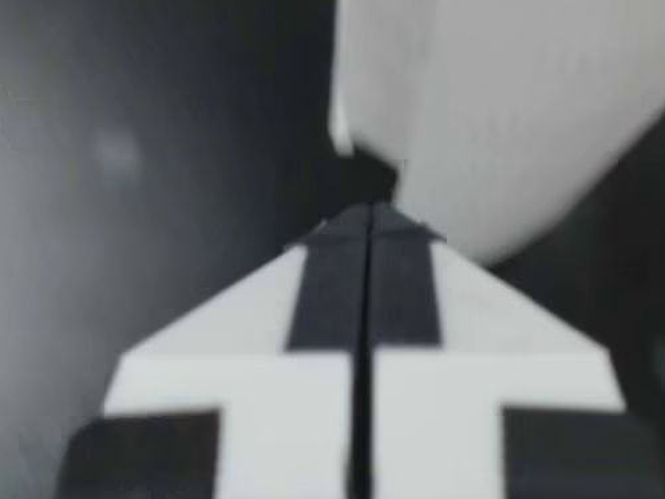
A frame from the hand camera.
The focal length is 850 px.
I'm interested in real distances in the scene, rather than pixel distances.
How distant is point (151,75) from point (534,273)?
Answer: Around 20.6 cm, point to point.
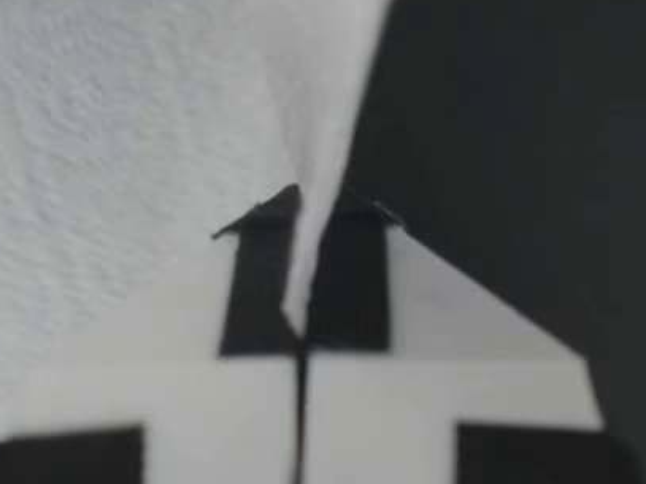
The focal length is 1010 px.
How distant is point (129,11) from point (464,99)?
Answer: Around 7.2 cm, point to point.
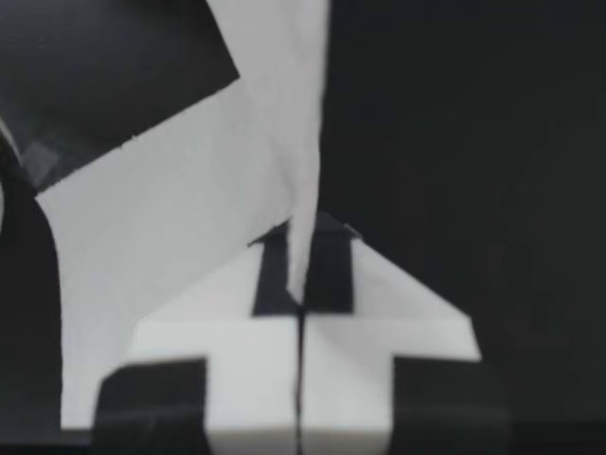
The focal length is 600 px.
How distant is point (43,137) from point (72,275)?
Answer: Around 8.1 cm, point to point.
